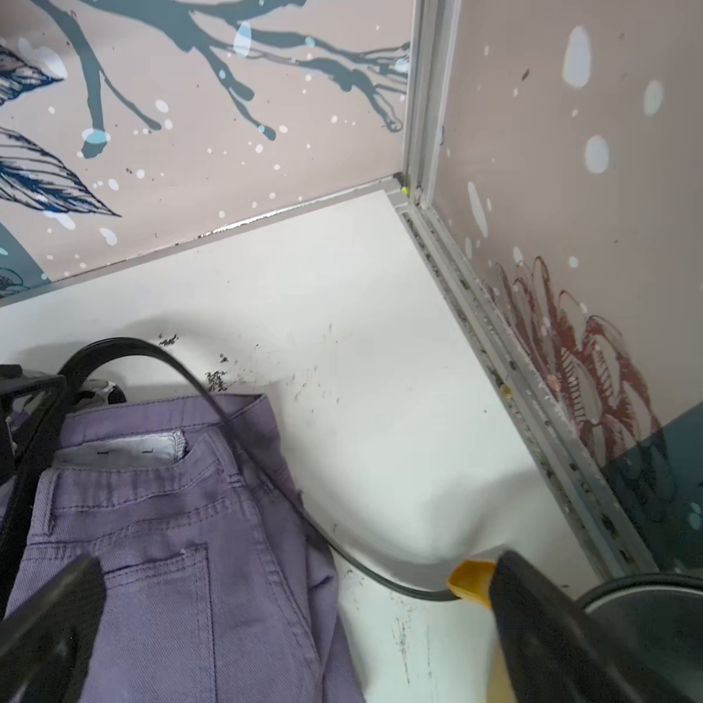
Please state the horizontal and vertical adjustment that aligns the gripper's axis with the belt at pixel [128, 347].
left by 8.1 in, then down by 4.8 in

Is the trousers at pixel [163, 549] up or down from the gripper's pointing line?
down

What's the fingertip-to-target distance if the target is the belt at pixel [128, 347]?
17.0 in

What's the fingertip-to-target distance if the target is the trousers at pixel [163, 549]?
9.4 in

